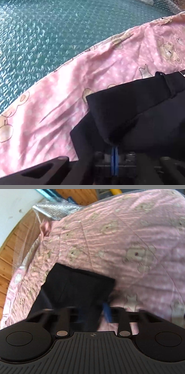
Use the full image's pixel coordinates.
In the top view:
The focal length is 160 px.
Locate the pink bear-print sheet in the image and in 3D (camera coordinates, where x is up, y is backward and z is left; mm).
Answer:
(37, 115), at (-21, -143, 53)

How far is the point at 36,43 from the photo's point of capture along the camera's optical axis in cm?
18.6

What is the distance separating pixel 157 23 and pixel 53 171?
1.115 feet

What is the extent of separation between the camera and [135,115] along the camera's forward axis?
173 millimetres

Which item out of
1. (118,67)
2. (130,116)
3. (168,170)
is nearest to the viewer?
(168,170)

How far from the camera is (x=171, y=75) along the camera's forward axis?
23.9cm

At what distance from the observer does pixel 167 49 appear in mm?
274

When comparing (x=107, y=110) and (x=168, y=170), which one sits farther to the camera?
(x=107, y=110)

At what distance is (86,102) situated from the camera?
162mm

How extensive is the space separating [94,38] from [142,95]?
0.107 metres

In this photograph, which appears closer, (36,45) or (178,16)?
(36,45)

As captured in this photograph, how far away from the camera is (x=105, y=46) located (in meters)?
0.207

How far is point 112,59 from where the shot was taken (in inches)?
8.14

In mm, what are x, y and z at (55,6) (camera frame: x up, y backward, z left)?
(142, -225, 64)

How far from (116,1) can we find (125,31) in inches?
4.02

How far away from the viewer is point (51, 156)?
0.132 m

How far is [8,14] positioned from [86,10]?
0.128 meters

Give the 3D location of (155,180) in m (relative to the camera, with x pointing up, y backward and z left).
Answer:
(-0.041, -0.060, -0.029)
